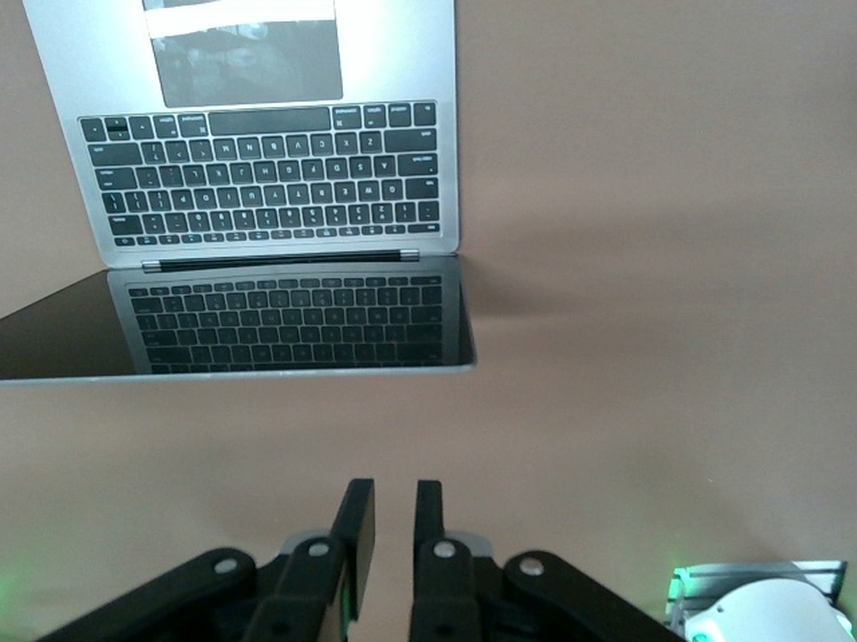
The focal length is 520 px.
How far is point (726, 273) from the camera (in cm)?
45.3
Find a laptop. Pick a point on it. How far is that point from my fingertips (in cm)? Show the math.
Where the fingertips would meet: at (397, 511), depth ≈ 16.4 cm
Laptop: at (263, 150), depth ≈ 40.2 cm
Forward = object depth − fingertip depth = 40.2 − 16.4 = 23.8 cm
Right of the fingertips ≈ -12.1 cm
Down from the fingertips ≈ -19.4 cm
Distance = √(forward² + right² + down²) = √(23.8² + (-12.1)² + (-19.4)²) = 33.0 cm
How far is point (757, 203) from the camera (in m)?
0.430
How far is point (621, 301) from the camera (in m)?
0.462
